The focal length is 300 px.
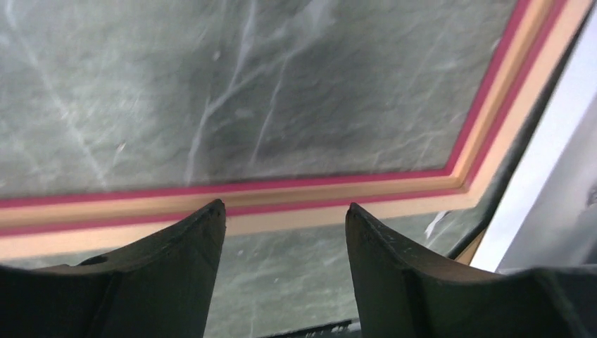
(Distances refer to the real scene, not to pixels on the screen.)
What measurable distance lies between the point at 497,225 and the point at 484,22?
16.8 centimetres

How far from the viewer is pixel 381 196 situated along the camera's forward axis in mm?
193

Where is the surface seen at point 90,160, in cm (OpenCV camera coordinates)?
(-9.7, -0.5, 14.0)

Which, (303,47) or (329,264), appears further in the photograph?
(329,264)

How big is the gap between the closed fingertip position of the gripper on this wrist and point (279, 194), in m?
0.027

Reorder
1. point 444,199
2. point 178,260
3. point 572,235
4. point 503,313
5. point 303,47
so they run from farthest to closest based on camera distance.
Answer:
point 572,235 → point 444,199 → point 303,47 → point 178,260 → point 503,313

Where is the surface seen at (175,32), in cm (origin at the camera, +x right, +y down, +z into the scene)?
(-4.9, -5.5, 12.0)

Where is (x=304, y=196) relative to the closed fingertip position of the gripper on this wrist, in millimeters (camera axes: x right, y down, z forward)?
(10, -2, 30)

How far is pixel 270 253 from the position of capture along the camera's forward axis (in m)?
0.209

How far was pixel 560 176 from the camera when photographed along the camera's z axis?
9.08 inches

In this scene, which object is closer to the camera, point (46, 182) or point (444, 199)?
point (46, 182)

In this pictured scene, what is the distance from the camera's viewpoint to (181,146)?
0.148 meters

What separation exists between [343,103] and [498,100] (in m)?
0.092

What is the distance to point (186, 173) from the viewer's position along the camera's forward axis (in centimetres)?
15.7

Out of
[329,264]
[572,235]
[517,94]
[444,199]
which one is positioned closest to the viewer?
[517,94]

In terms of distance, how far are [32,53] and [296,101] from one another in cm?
10.6

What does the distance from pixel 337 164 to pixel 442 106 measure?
69 millimetres

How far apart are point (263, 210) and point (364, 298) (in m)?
0.079

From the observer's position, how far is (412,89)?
16.2 centimetres

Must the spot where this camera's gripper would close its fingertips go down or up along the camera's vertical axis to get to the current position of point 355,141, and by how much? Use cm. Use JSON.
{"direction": "up", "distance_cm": 3.4}

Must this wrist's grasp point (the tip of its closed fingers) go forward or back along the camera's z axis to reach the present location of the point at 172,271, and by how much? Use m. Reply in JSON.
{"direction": "back", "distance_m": 0.063}

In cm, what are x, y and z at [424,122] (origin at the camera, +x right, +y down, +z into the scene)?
(7.4, -2.8, 17.7)

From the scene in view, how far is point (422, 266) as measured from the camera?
73 millimetres

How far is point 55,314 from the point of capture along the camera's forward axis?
1.92 inches

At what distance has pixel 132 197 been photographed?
0.154m

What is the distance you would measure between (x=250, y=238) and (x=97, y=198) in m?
0.089

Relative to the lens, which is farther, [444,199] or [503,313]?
[444,199]
